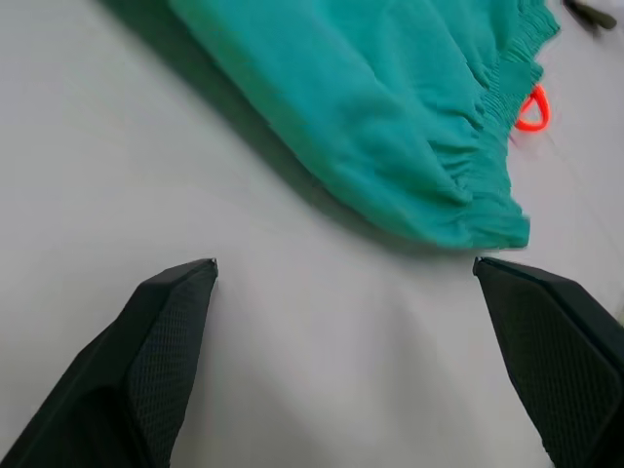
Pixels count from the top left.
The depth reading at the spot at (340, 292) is fourteen centimetres.
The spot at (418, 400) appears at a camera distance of fourteen centimetres.
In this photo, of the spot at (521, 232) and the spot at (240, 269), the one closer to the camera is the spot at (240, 269).
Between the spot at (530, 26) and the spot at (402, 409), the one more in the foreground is the spot at (402, 409).
